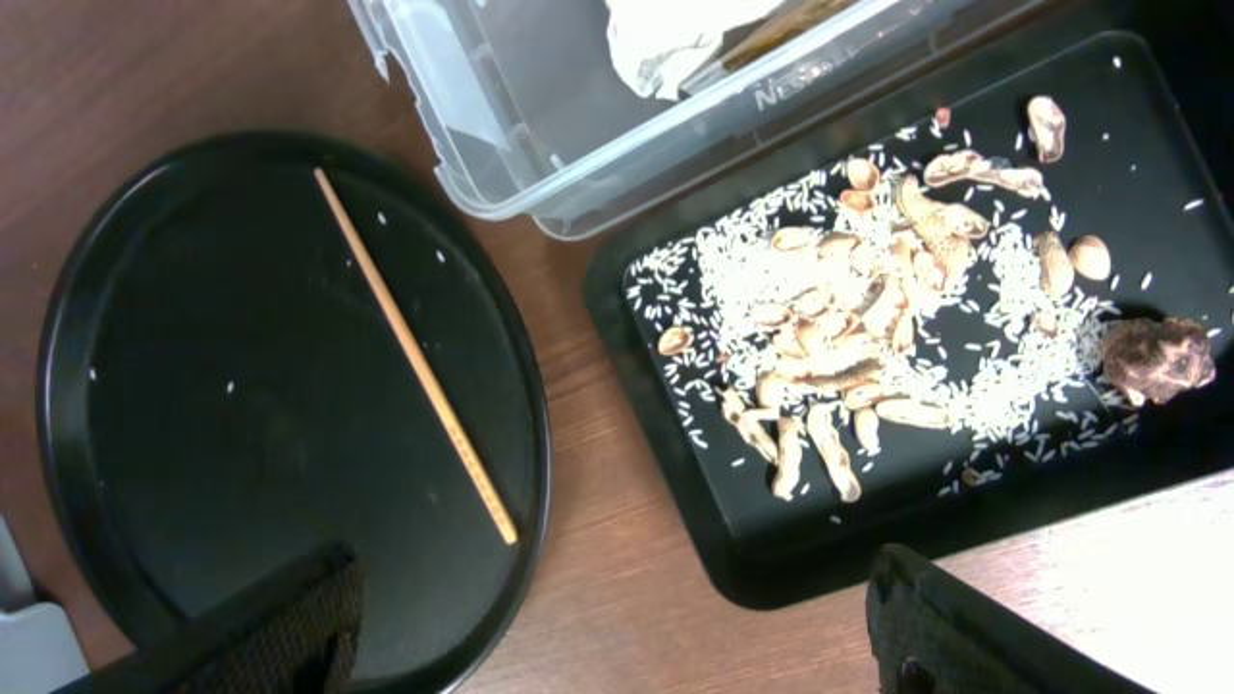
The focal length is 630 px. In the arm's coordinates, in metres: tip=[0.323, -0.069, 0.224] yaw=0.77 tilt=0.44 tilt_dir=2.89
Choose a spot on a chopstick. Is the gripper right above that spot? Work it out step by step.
Chopstick: pixel (378, 288)
Going straight down, the gripper lands at: (723, 392)
Error right in the picture ~ -0.195 m
Error up in the picture ~ 0.053 m
Picture right, in the arm's axes = (cos(yaw), sin(yaw)) = (cos(0.77), sin(0.77)) = (0.718, 0.696)
Picture up, in the arm's axes = (-sin(yaw), cos(yaw)) = (-0.696, 0.718)
Move = error right * picture right + error up * picture up = -0.195 * (0.718, 0.696) + 0.053 * (-0.696, 0.718) = (-0.177, -0.098) m
Goal = tip + move = (0.323, -0.069) + (-0.177, -0.098) = (0.146, -0.167) m
Distance to move = sqrt((-0.177)**2 + (-0.098)**2) = 0.202 m
Lined up (within 0.02 m)? 0.202 >= 0.02, so no
